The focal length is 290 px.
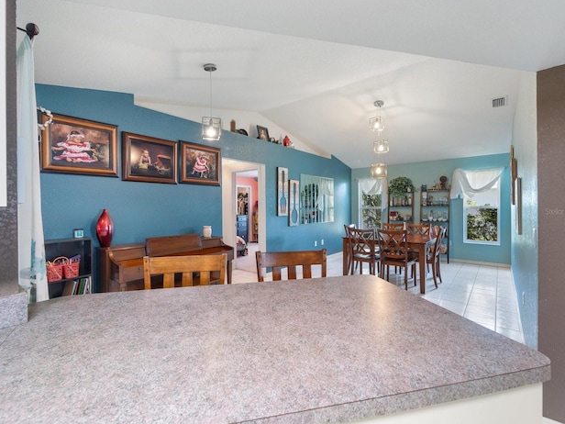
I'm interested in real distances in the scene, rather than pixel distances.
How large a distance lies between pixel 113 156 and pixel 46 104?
27.7 inches

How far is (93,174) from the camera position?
10.1 feet

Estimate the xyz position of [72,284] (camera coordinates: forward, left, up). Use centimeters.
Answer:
(281, 200, -68)

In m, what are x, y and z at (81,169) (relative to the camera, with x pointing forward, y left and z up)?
(2.97, 2.02, 0.43)

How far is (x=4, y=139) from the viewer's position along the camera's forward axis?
1.00 metres

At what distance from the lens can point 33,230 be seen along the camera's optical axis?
1.57 m

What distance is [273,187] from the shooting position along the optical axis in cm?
542

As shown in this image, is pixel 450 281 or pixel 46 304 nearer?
pixel 46 304

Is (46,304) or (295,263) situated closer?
(46,304)

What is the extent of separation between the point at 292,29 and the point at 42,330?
162 cm

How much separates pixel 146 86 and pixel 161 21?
1284 mm

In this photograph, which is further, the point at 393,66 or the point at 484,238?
the point at 484,238

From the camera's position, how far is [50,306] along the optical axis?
1.17m

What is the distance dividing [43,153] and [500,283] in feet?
20.4

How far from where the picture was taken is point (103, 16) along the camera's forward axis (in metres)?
1.90

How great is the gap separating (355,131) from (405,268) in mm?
2896

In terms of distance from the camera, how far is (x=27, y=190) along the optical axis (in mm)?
1469

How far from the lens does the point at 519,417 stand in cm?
76

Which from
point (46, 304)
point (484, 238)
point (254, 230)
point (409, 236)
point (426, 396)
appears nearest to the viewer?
point (426, 396)

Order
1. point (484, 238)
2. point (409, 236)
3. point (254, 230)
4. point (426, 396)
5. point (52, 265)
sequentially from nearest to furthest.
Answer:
point (426, 396) < point (52, 265) < point (409, 236) < point (484, 238) < point (254, 230)

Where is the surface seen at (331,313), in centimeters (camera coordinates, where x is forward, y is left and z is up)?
(109, -18, -38)

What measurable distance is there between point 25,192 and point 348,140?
18.7 ft

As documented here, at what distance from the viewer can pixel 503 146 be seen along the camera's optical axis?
550 cm
